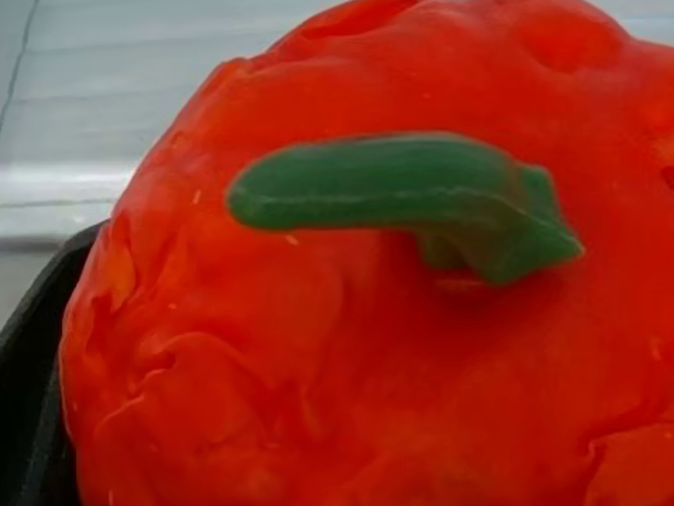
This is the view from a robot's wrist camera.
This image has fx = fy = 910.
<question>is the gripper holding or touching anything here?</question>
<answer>Can't tell, no gripper clearly in view</answer>
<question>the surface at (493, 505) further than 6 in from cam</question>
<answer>no</answer>
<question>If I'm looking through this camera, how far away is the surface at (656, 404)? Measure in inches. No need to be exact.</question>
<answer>The depth is 3 in.</answer>
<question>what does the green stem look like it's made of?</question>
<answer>Looks like smooth plastic</answer>
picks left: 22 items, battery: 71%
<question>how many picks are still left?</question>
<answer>22 items</answer>
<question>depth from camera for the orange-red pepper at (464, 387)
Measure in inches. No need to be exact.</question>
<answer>Depth: 3 in.</answer>
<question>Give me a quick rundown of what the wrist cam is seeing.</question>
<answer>A close-up of a lumpy, shiny orange-red object with a curved green stem fills most of the view. Part of something black shows at the lower left, and there is a pale surface with lines across it behind.</answer>
